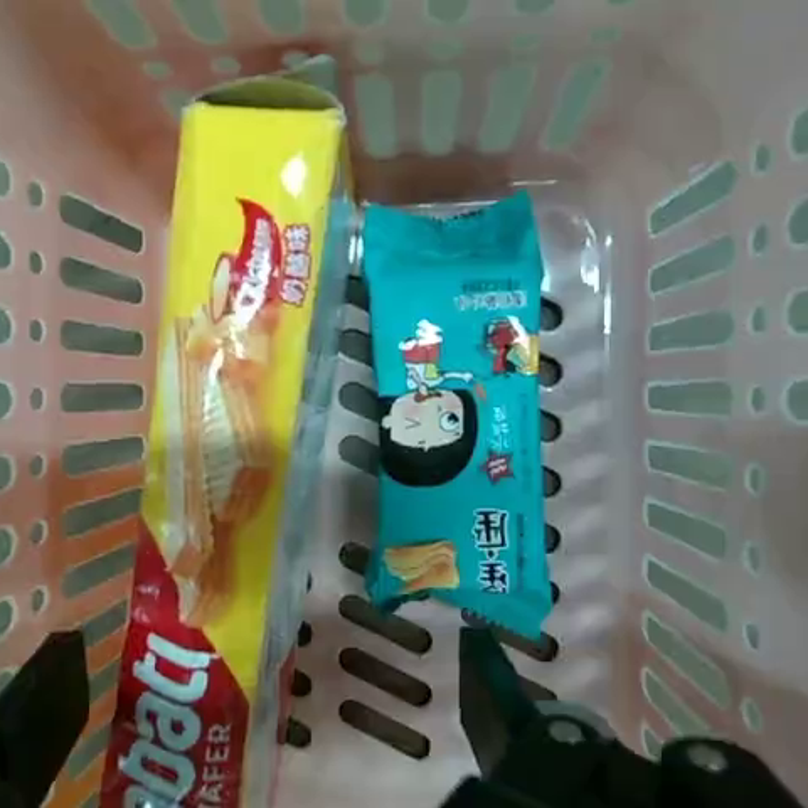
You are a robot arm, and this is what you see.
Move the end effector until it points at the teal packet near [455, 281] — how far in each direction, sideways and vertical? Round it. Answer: right: 5 centimeters; up: 9 centimeters
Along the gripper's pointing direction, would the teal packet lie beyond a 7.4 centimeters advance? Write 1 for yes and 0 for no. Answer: 0
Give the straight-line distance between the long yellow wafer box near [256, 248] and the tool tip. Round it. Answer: approx. 9 centimeters
